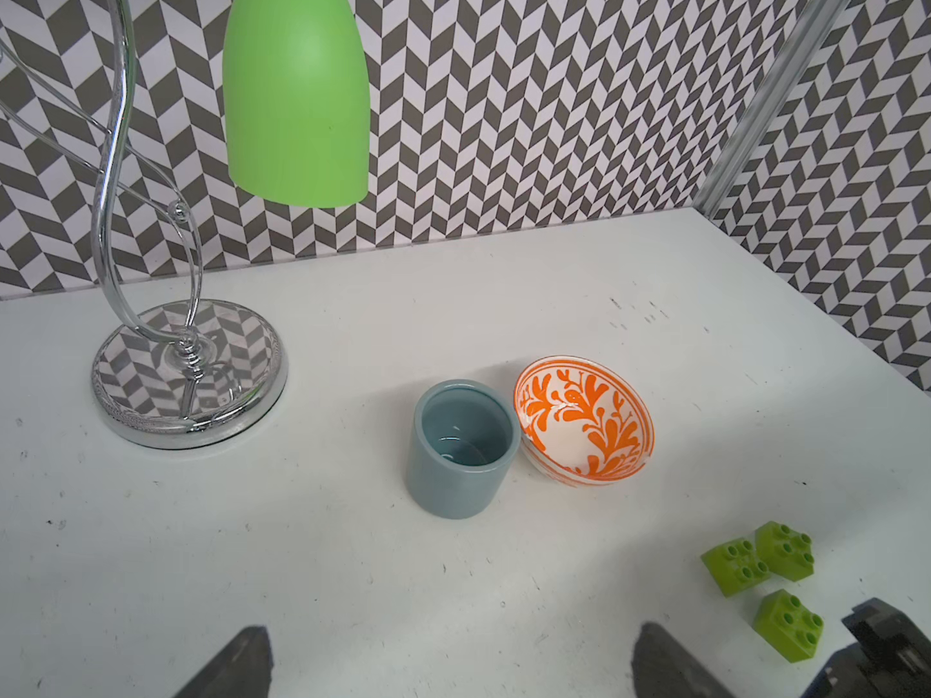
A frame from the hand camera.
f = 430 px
Operator: Does the ray from the fingers go within 5 cm of the smooth blue-grey cup? Write 1 for yes and 0 for no.
Robot: 0
Operator: Is the orange-patterned bowl located at (x=587, y=426) at a distance of less than 20 cm from the tips of the gripper fingers? Write 1 for yes and 0 for no.
Robot: 0
Operator: In order to align with the twisted chrome stand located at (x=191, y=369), should the arm translate left or right?
Robot: left
Operator: How far is it, along the gripper's heading, from the fingertips to the twisted chrome stand, in centimetres? Number only.
Robot: 26.6
Operator: Determine if the end effector, advanced 10 cm along its pointing direction, would still be short of the smooth blue-grey cup. Write 1 for yes and 0 for no.
Robot: 1
